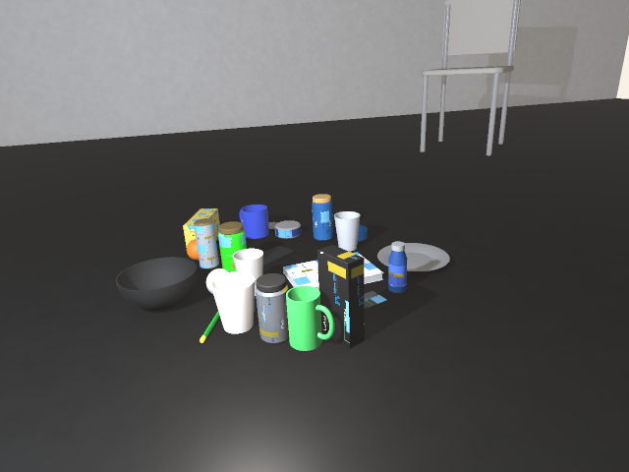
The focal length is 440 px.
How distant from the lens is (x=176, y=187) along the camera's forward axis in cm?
209.8

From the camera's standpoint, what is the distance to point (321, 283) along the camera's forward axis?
2.808 ft

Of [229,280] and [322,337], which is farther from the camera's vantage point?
[229,280]

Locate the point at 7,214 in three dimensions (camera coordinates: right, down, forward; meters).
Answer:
(-1.273, -0.087, 1.795)

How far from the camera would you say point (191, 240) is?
4.257 ft

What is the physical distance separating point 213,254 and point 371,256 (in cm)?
44.1

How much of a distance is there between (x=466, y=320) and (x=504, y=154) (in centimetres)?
181.0

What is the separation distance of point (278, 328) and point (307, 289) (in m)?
0.094

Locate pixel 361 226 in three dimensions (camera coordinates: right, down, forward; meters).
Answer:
(0.150, -0.030, 1.404)

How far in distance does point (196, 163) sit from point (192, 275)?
1.759m

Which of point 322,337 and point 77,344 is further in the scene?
point 77,344

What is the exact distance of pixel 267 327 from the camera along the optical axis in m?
0.848

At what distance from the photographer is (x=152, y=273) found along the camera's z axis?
3.586 feet

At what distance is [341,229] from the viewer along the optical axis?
125.3 cm

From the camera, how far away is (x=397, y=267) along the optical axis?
1.012m

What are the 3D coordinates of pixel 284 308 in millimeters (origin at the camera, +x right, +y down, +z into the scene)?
(-58, 140, 843)

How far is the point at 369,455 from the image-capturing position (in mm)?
609

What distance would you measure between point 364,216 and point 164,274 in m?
0.744

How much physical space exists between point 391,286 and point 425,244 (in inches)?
10.94

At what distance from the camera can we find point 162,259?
109.7cm
